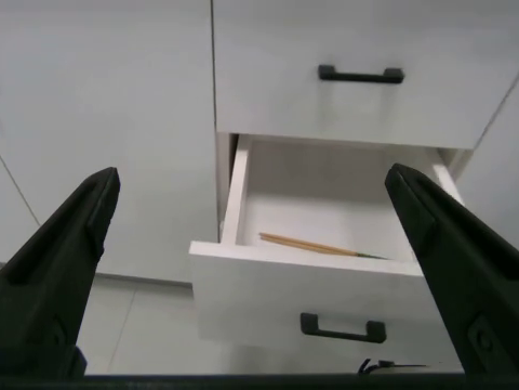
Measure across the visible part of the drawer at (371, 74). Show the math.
Physical size ~ 37.7 cm
Edge pixels: (215, 74), (517, 74)
Apparent size = 517 - 215 = 302 px
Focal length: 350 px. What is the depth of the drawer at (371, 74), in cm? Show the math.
Distance from the camera = focal length * physical size / apparent size = 350 * 37.7 / 302 = 43.7 cm
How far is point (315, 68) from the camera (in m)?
0.455
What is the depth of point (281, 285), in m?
0.404
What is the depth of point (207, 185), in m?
0.615
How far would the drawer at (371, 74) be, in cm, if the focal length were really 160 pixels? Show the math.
Distance from the camera = focal length * physical size / apparent size = 160 * 37.7 / 302 = 20.0 cm
